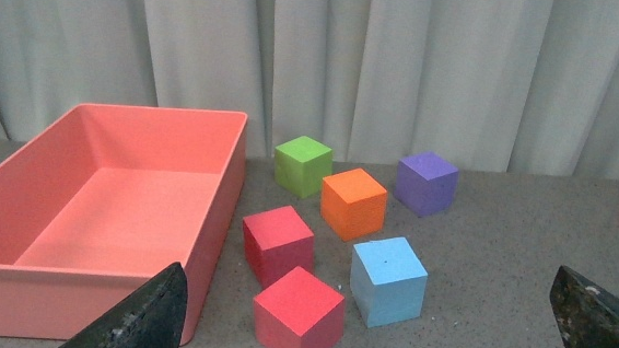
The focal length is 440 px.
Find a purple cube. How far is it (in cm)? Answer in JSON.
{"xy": [427, 180], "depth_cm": 57.2}
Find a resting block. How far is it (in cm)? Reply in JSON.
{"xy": [278, 240], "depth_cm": 45.4}
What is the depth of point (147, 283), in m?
0.089
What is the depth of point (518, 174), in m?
0.728
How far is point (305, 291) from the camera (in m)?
0.396
